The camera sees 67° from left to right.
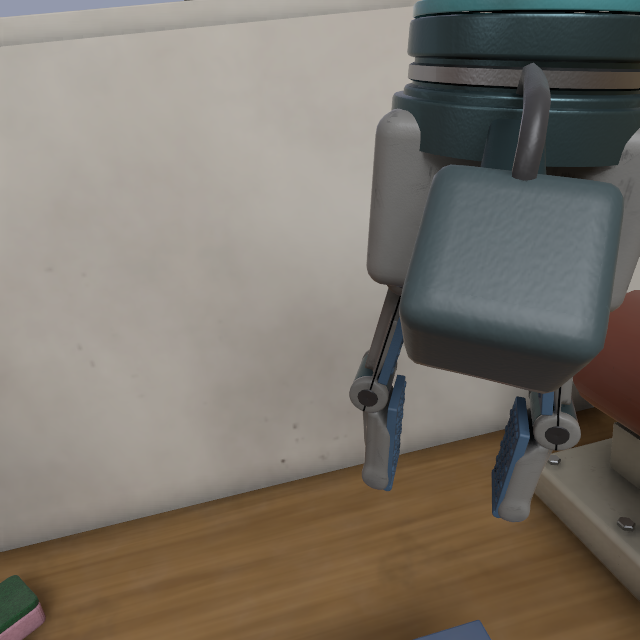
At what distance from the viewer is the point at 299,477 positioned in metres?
0.693

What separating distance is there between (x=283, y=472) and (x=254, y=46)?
534mm

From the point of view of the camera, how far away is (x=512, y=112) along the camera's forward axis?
108 mm

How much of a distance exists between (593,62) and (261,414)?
591mm

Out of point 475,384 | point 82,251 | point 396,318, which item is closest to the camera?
point 396,318

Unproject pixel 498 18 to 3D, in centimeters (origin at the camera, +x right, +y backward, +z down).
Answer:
(3.8, -10.4, -6.5)

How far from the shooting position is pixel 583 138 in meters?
0.108

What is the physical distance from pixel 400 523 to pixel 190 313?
360 millimetres

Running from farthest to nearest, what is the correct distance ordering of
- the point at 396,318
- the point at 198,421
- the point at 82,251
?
the point at 198,421 → the point at 82,251 → the point at 396,318

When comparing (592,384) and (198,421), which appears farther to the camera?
(198,421)

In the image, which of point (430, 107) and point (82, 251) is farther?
point (82, 251)

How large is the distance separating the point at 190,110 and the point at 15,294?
28.2 centimetres

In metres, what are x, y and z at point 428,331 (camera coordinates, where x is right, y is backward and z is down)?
(0.014, -0.061, 0.001)

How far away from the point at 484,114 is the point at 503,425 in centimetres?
70.6

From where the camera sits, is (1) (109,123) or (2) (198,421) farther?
(2) (198,421)

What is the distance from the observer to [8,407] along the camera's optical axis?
57.9 centimetres

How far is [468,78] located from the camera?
11.3cm

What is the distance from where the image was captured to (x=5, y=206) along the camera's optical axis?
513mm

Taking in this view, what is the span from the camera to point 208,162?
541 millimetres

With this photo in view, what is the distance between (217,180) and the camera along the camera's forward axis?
54.9 cm

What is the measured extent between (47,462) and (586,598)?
2.040ft

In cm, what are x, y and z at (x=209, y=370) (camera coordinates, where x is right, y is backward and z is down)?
(-14.0, -61.6, 6.4)

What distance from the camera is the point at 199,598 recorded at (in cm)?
52.5
